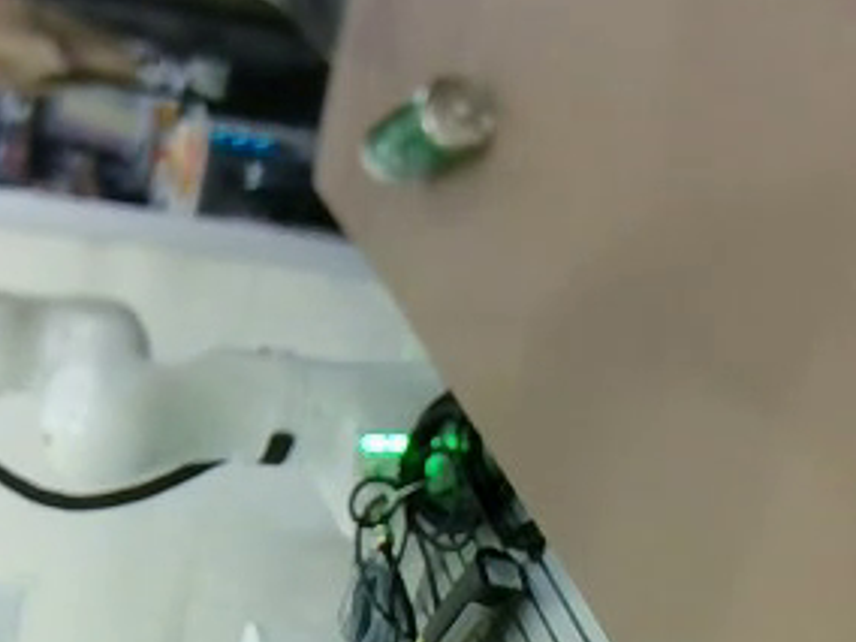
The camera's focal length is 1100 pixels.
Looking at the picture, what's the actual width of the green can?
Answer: 56 mm.
